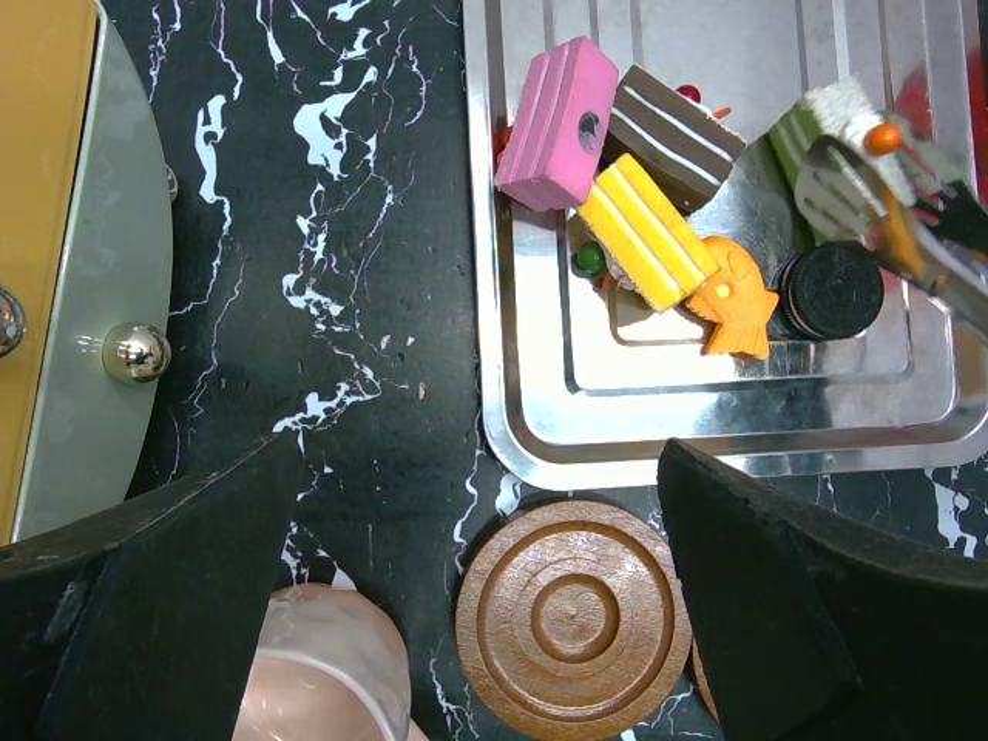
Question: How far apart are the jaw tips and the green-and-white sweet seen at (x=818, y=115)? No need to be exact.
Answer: My estimate: 23 cm.

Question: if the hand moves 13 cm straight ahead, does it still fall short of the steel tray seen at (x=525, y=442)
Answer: No.

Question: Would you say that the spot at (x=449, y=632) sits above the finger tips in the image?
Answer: No.

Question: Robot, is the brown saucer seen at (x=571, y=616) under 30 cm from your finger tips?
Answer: Yes.

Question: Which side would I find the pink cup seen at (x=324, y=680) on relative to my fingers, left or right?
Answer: Should be left.

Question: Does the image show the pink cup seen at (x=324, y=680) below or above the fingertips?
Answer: In the image, the pink cup seen at (x=324, y=680) is below the fingertips.

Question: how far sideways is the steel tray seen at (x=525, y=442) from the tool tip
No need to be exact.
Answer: Around 2 cm to the right.

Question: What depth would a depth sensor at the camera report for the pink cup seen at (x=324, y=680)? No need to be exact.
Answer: About 19 cm.

